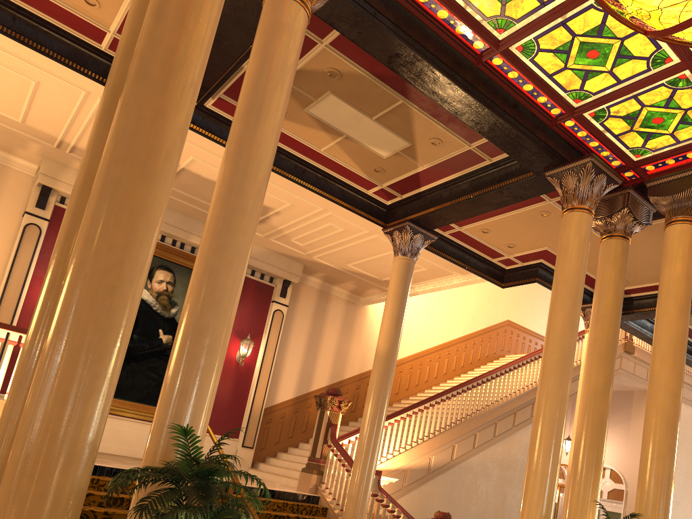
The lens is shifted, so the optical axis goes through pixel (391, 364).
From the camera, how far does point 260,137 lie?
165 inches

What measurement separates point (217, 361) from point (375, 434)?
16.3 feet

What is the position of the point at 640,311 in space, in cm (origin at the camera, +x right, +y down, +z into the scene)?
(477, -101, 1134)

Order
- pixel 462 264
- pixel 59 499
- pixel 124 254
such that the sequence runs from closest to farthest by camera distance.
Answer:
1. pixel 59 499
2. pixel 124 254
3. pixel 462 264

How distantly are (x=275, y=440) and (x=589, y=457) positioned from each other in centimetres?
829

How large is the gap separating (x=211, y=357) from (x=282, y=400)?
384 inches

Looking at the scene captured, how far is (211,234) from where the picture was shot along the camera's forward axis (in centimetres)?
402

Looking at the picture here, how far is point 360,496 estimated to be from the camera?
336 inches

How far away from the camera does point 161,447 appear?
3.74 metres

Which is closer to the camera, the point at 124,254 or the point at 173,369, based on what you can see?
the point at 124,254

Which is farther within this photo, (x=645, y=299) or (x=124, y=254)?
(x=645, y=299)

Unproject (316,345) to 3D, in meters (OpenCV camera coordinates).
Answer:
(-1.83, -0.45, 14.14)

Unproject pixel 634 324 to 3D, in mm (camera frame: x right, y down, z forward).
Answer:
(5035, -821, 12220)

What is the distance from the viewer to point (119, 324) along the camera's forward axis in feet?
9.21

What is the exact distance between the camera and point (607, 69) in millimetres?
5688

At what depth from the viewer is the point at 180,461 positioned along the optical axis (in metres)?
3.22

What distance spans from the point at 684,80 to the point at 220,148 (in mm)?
6249

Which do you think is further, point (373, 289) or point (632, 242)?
point (373, 289)

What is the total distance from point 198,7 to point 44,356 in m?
1.95

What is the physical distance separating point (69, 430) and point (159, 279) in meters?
9.74

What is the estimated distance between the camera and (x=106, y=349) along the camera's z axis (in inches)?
108

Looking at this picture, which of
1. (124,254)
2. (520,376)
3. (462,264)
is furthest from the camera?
(520,376)

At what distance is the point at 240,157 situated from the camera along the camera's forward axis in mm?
4126
